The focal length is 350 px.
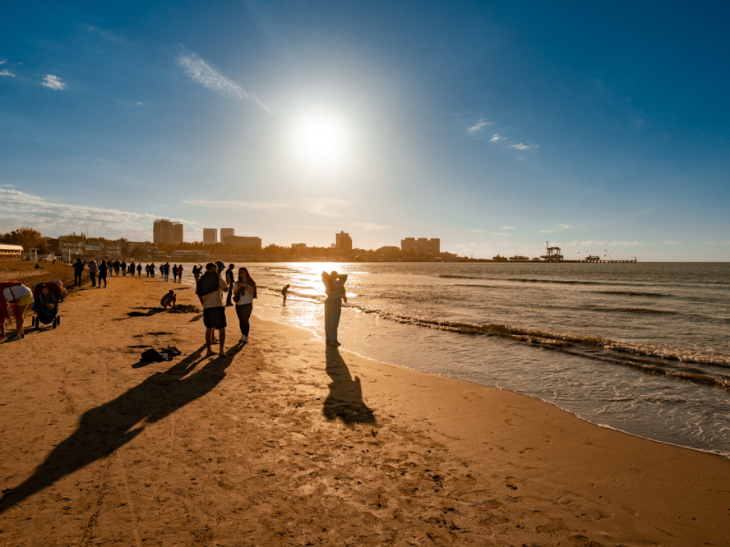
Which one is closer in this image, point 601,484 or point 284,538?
point 284,538

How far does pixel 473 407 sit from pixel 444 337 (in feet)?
20.5

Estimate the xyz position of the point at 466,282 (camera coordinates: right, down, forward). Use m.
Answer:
(13.41, 1.23, 45.92)

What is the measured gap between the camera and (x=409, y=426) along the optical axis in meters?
4.91

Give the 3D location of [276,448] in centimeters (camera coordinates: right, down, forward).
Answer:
(-101, 203, 409)

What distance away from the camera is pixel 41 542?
2587 mm

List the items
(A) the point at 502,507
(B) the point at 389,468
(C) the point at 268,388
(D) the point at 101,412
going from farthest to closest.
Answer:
1. (C) the point at 268,388
2. (D) the point at 101,412
3. (B) the point at 389,468
4. (A) the point at 502,507

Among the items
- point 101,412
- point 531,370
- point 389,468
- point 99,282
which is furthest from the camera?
point 99,282

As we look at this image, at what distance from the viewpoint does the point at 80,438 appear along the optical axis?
13.6 feet

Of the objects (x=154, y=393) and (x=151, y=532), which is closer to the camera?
(x=151, y=532)

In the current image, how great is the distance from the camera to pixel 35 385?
18.9 feet

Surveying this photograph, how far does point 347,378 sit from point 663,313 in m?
19.5

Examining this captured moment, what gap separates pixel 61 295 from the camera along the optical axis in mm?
10387

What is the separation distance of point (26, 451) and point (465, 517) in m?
4.53

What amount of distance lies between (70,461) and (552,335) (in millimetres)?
12538

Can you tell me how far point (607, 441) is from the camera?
4.72 meters

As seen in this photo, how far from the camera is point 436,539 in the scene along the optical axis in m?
2.76

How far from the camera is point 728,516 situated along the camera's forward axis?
10.6 ft

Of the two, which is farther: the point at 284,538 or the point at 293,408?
the point at 293,408

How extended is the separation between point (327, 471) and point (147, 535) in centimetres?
159

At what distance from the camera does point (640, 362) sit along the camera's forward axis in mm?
9010

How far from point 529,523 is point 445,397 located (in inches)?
126

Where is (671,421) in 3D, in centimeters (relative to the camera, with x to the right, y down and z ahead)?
(487, 237, 547)
